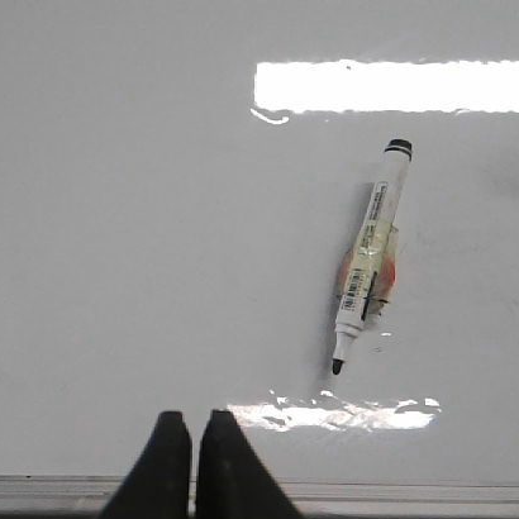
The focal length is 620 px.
tool tip to the marker at 375,233: 24.7 centimeters.
